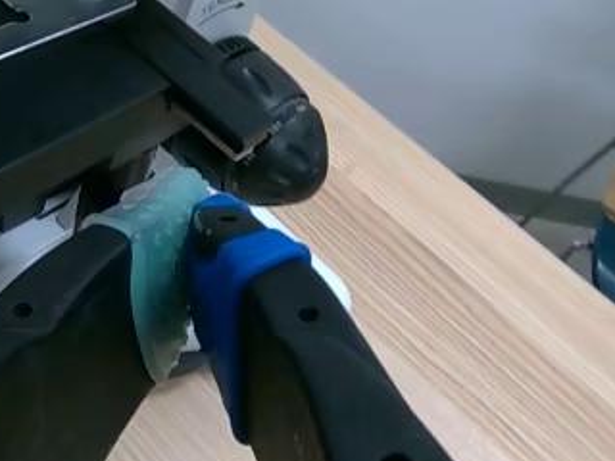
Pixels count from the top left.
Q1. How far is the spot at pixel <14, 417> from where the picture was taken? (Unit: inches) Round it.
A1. 3 inches or so.

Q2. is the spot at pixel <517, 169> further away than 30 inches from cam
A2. yes

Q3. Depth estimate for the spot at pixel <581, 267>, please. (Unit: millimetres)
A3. It's roughly 1087 millimetres from the lens.

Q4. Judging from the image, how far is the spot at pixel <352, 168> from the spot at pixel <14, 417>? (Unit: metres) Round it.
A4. 0.42 metres

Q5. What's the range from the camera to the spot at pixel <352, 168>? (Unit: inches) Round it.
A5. 20 inches from the camera.

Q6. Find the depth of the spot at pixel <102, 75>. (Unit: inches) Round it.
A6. About 8 inches.

